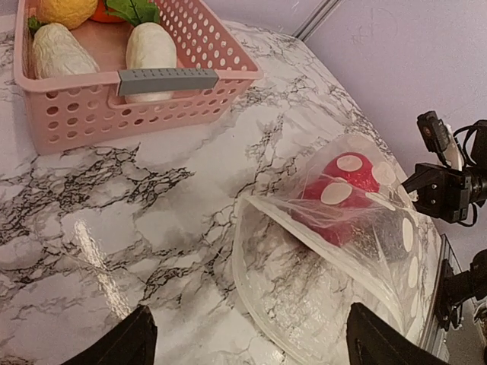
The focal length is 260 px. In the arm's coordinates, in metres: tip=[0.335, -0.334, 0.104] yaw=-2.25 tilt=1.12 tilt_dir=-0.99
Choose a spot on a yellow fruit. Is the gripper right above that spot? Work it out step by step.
Yellow fruit: pixel (70, 13)
Going straight down, the gripper lands at: (179, 327)
Offset right in the image ≈ -0.195 m
Offset up in the image ≈ 0.255 m
Image right, in the arm's axes = (cos(yaw), sin(yaw)) = (cos(-2.25), sin(-2.25)) = (-0.628, -0.778)
Image up, in the arm's axes = (-sin(yaw), cos(yaw)) = (0.778, -0.628)
Move = offset right × image right + offset up × image up = -0.195 × (-0.628, -0.778) + 0.255 × (0.778, -0.628) = (0.321, -0.008) m
New position = tip + move = (0.335, -0.334) + (0.321, -0.008) = (0.656, -0.342) m
Length of the move = √(0.321² + (-0.008)²) = 0.321 m
Lined up (within 0.02 m)? 0.321 ≥ 0.02, so no
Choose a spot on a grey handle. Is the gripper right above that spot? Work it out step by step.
Grey handle: pixel (142, 80)
Going straight down, the gripper lands at: (179, 327)
Offset right in the image ≈ -0.072 m
Offset up in the image ≈ 0.129 m
Image right, in the arm's axes = (cos(yaw), sin(yaw)) = (cos(-2.25), sin(-2.25)) = (-0.628, -0.778)
Image up, in the arm's axes = (-sin(yaw), cos(yaw)) = (0.778, -0.628)
Move = offset right × image right + offset up × image up = -0.072 × (-0.628, -0.778) + 0.129 × (0.778, -0.628) = (0.146, -0.025) m
New position = tip + move = (0.335, -0.334) + (0.146, -0.025) = (0.481, -0.359) m
Length of the move = √(0.146² + (-0.025)²) = 0.148 m
Lined up (within 0.02 m)? 0.148 ≥ 0.02, so no
